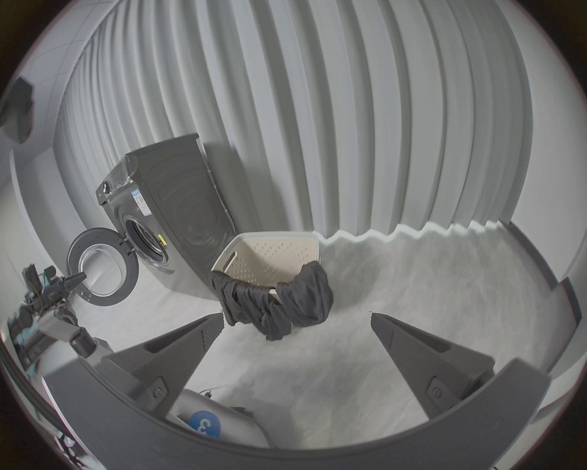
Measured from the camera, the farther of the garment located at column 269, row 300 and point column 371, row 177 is point column 371, row 177.
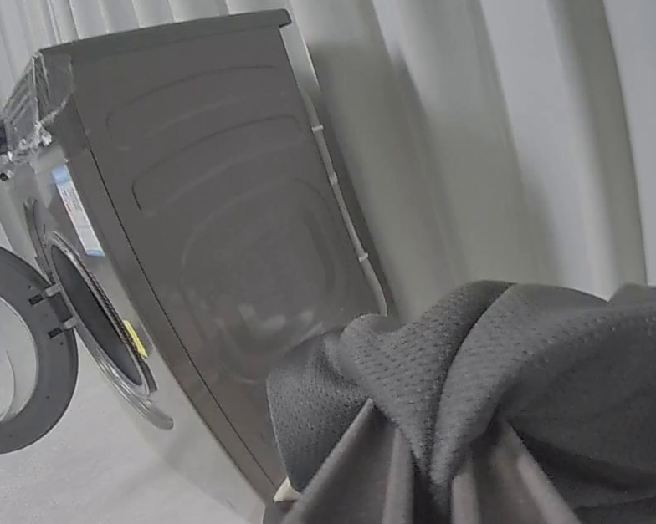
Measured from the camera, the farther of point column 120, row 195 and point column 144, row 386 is point column 144, row 386.
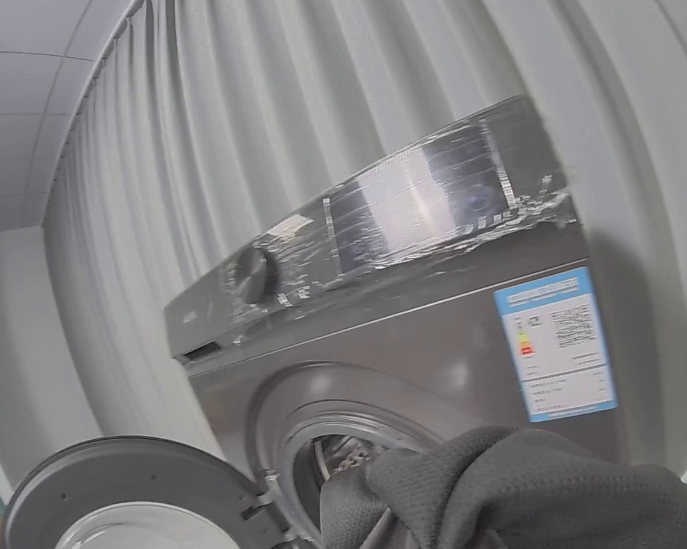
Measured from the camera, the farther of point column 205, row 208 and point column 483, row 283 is point column 205, row 208.
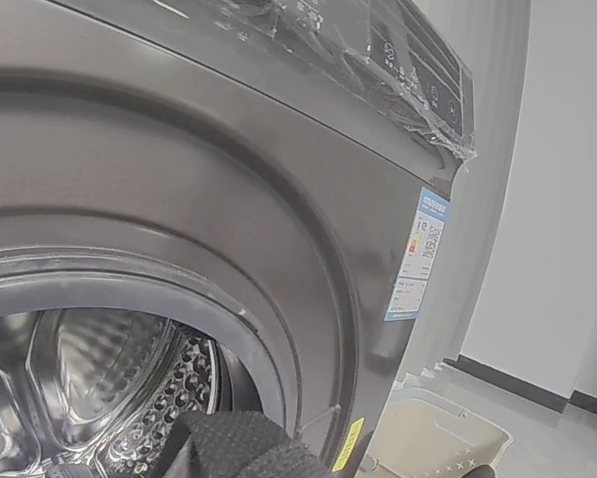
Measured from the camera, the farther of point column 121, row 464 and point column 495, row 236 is point column 495, row 236.
